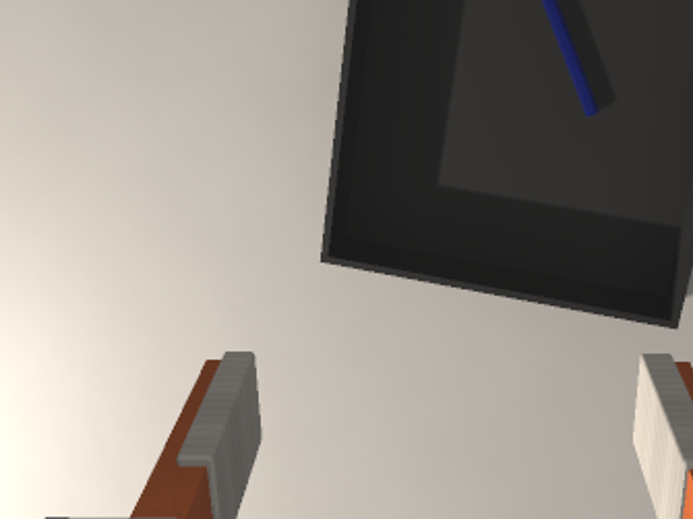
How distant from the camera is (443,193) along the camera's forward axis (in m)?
0.491

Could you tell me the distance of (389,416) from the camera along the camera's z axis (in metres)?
0.544

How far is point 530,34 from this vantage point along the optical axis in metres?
0.454

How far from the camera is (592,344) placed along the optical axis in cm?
50.0

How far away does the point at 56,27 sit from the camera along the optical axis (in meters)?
0.519

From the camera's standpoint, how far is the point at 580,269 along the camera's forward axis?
1.592 ft

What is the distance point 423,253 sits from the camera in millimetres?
502

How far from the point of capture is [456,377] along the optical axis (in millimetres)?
526

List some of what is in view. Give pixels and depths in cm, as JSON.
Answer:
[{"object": "tray", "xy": [483, 56], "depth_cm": 46.3}]
